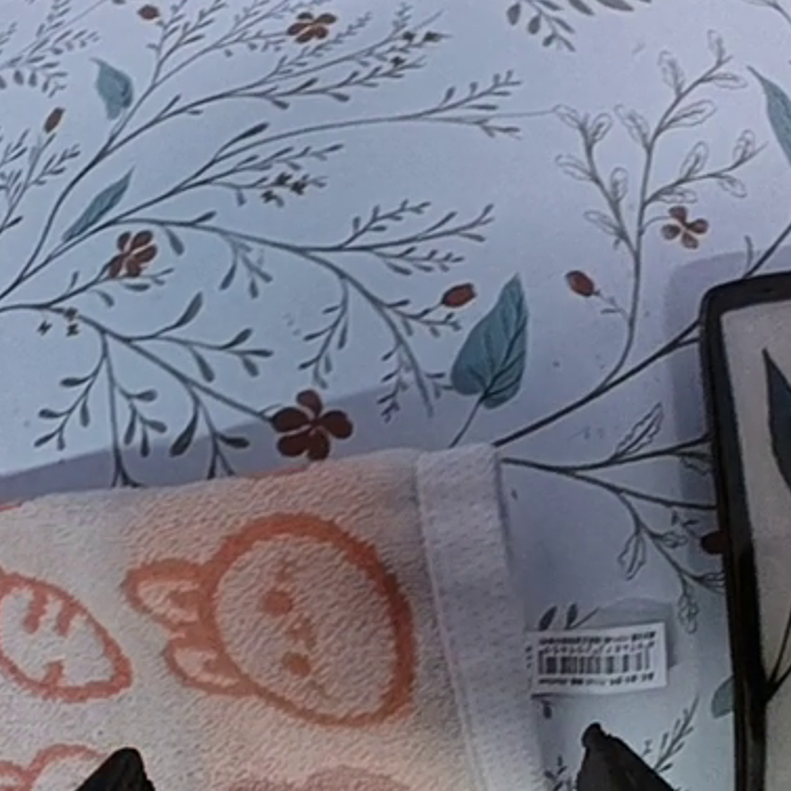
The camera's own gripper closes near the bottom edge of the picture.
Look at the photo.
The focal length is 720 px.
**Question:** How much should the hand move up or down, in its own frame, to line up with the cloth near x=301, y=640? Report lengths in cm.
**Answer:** down 2.0 centimeters

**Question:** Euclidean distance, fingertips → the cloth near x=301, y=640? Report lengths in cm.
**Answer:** 5.8 centimeters

